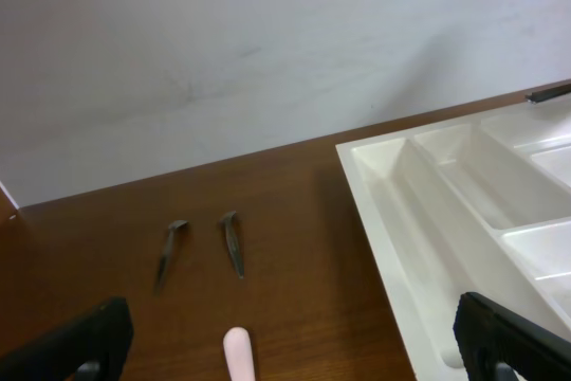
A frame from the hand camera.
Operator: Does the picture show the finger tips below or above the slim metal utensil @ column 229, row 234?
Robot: Below.
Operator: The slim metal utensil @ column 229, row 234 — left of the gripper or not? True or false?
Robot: True.
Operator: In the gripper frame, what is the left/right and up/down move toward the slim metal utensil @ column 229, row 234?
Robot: Left: 3.2 inches, down: 6.4 inches.
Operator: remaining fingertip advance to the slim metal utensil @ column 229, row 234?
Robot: 11.4 inches.
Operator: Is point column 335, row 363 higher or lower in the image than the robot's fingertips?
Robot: Lower.
